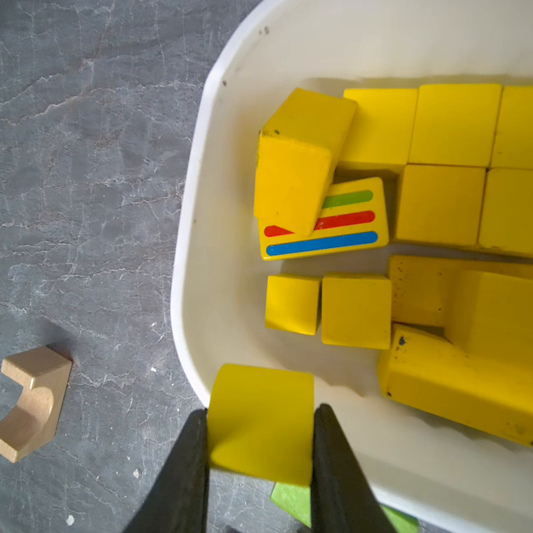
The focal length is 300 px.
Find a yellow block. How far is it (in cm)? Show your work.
Pixel: (304, 134)
Edge pixels: (258, 144), (334, 170)
Size in pixels = √((334 - 258)² + (170 - 144)²) = 80 px
Actual size ≈ 3.0 cm
Distance from the camera = focal length × actual size / size in pixels = 300 × 3.0 / 80 = 11.2 cm
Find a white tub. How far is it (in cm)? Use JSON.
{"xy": [526, 32], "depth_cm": 12.0}
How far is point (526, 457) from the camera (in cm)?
11.8
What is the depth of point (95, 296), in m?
0.215
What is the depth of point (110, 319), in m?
0.211
